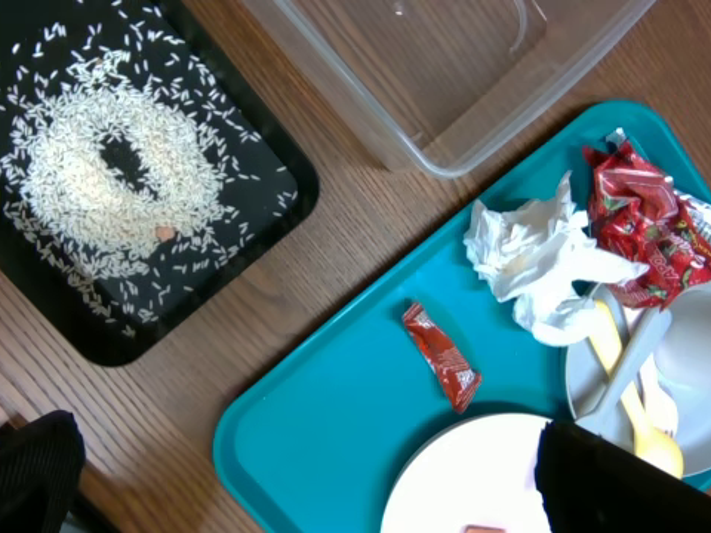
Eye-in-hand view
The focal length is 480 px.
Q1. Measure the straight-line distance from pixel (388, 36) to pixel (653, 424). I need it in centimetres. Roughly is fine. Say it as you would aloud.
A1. thirty-five centimetres

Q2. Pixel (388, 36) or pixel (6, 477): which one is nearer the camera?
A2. pixel (6, 477)

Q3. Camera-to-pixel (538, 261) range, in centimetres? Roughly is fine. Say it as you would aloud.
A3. thirty-one centimetres

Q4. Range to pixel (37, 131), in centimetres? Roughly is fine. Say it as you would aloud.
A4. thirty centimetres

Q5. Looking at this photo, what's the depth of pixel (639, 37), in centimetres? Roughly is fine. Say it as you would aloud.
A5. thirty-eight centimetres

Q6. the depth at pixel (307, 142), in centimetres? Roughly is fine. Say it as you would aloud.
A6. thirty-four centimetres

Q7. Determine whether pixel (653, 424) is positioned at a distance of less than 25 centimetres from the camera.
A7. nope

